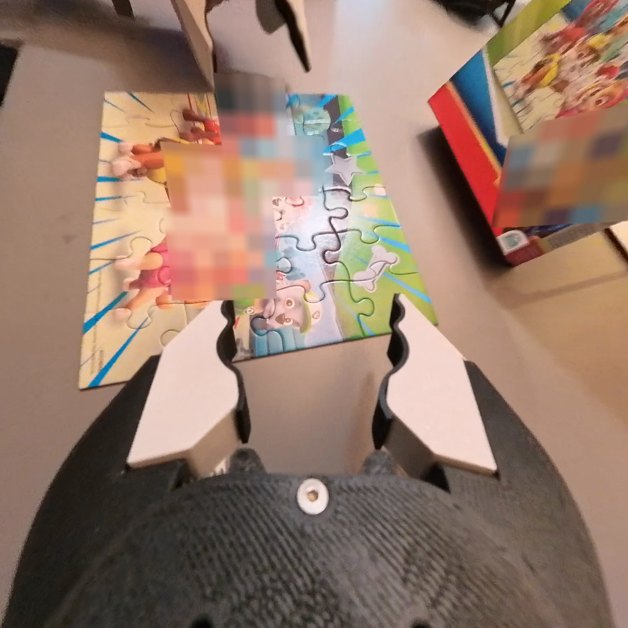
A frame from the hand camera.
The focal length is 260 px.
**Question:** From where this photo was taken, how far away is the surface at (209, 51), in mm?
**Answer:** 203mm

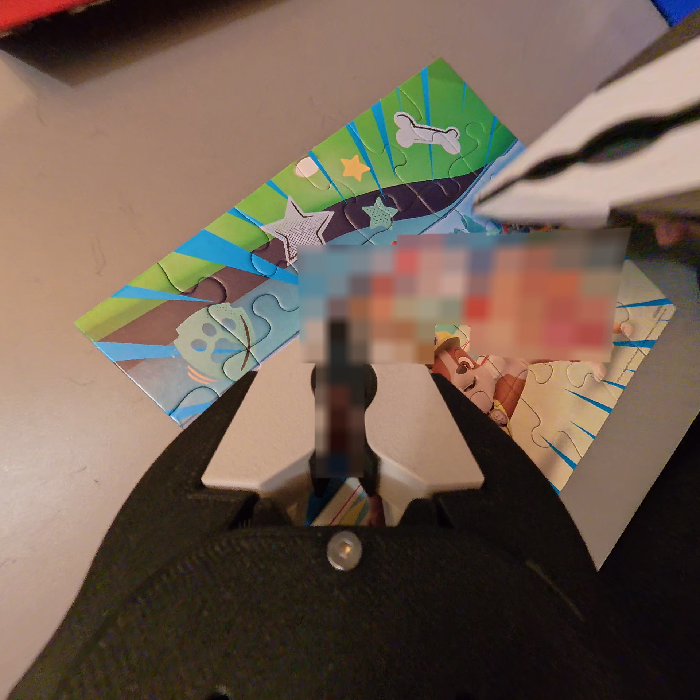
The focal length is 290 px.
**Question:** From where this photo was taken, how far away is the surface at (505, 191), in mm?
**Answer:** 158mm

